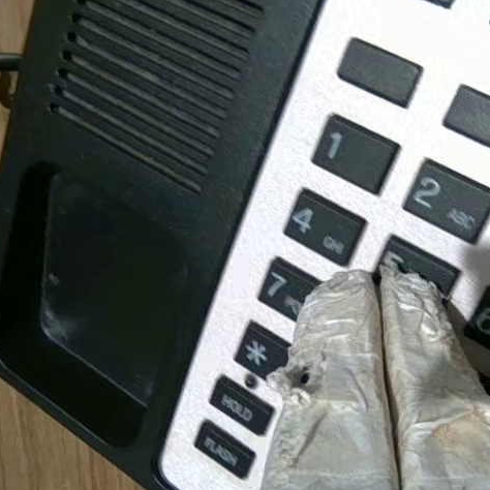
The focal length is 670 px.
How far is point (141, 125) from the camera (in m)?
0.134
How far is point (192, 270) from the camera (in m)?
0.137
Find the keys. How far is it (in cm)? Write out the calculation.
Pixel: (452, 200)
Endpoints: (414, 183), (486, 219)
Apparent span = sqrt((486 - 414)**2 + (219 - 183)**2) = 80 px
Actual span ~ 1.4 cm
Distance from the camera = focal length * actual span / apparent span = 670 * 1.4 / 80 = 11.7 cm
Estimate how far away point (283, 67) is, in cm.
11.8
